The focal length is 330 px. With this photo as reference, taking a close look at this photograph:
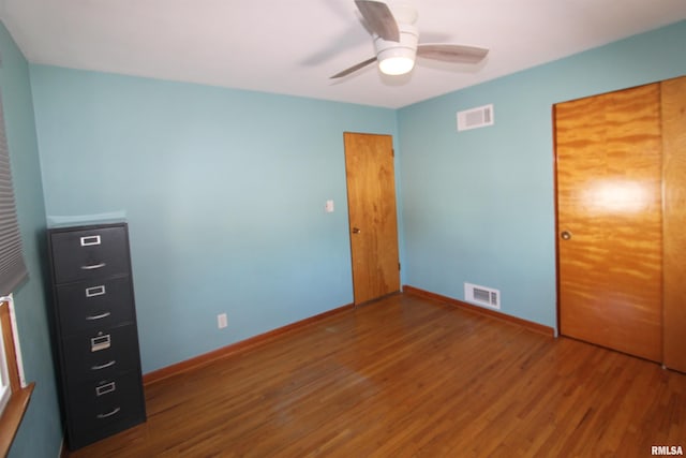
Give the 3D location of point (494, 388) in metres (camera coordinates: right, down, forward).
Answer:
(1.06, 1.11, 2.29)

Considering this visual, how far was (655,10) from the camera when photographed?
1.98 metres

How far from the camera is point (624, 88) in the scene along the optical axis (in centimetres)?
242

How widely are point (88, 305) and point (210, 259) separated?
0.98m

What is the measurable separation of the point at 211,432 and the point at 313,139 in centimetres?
267

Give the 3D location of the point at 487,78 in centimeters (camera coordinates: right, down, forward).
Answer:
(138, -143, 313)

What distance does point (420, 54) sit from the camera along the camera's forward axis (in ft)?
5.91

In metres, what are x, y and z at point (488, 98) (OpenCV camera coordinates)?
(1.43, -1.29, 3.23)

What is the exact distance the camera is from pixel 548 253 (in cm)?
296

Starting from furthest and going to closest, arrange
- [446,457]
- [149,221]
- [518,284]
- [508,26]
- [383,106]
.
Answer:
[383,106]
[518,284]
[149,221]
[508,26]
[446,457]

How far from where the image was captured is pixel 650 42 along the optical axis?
89.7 inches

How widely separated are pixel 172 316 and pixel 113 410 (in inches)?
29.5

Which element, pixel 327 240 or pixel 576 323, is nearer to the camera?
pixel 576 323

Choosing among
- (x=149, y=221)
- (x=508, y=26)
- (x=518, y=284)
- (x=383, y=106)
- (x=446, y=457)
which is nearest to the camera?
(x=446, y=457)

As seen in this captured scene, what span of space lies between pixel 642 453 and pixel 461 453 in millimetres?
917

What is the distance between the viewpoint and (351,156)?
12.4ft

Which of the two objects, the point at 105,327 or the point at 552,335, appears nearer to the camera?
the point at 105,327

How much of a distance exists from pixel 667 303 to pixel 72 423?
3980 mm

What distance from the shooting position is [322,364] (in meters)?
2.73

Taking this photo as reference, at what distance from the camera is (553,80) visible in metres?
2.77

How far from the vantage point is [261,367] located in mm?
2736

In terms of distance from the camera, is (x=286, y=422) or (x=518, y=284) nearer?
(x=286, y=422)

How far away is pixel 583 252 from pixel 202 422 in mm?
3184
